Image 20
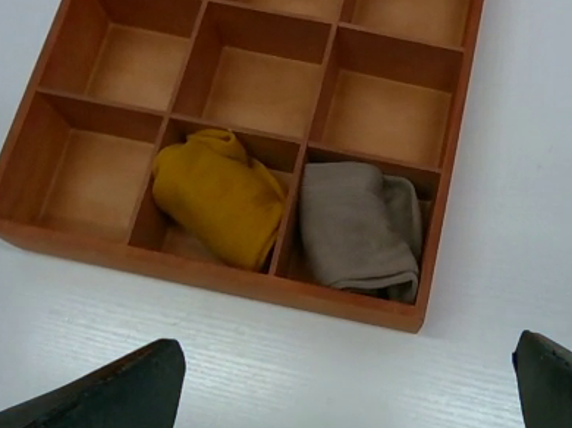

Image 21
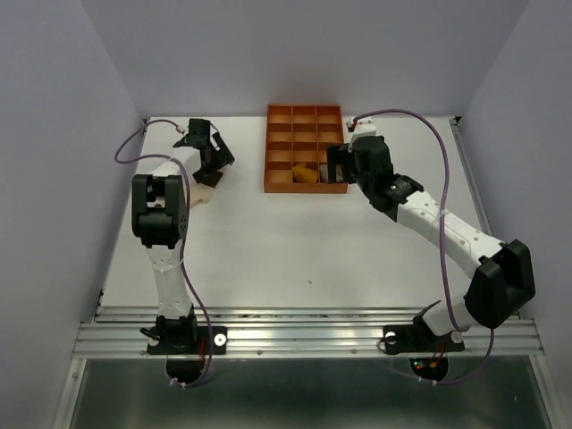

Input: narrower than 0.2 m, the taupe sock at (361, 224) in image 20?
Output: yes
